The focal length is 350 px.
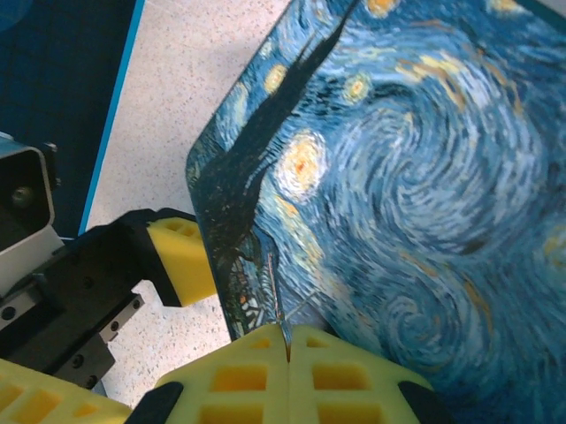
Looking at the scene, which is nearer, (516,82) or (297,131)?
(516,82)

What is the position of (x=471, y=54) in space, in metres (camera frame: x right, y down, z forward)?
(0.043, -0.037, 0.078)

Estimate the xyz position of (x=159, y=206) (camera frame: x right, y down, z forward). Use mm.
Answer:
(-131, -10, 362)

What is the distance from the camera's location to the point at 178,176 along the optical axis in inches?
13.45

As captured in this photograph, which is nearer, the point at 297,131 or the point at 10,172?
the point at 297,131

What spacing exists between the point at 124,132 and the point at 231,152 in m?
0.40

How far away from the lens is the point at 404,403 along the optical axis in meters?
0.06

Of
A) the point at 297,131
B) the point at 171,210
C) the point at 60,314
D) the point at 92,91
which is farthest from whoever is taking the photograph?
the point at 92,91

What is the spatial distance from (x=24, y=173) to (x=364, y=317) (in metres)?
0.15

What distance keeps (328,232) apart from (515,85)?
56mm

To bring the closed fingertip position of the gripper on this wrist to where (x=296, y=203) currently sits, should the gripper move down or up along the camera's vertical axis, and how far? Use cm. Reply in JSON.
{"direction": "up", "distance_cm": 3.8}

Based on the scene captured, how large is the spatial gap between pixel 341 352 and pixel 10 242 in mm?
152

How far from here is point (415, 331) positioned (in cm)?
7.9

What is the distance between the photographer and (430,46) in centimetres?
8.6

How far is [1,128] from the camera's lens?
0.51m

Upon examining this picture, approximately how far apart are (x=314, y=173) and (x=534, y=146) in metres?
0.06

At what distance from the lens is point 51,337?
16.5cm

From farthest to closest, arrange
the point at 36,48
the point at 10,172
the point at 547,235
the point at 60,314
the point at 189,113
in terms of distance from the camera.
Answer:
1. the point at 36,48
2. the point at 189,113
3. the point at 60,314
4. the point at 10,172
5. the point at 547,235

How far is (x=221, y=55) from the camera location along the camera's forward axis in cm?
31.5

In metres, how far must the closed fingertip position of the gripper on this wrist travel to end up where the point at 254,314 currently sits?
0.03

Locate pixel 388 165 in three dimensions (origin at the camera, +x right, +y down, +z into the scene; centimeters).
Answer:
(2.7, -1.3, 9.0)

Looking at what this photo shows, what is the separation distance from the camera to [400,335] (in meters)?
0.08

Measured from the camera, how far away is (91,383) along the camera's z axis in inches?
7.07

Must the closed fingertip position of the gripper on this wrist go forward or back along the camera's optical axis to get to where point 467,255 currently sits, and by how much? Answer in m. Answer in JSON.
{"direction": "back", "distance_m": 0.020}

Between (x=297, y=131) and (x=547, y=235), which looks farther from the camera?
(x=297, y=131)

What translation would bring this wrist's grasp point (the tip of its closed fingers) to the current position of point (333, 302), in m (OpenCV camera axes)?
(0.012, -0.010, 0.004)

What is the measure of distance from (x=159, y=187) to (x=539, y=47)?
0.35 meters
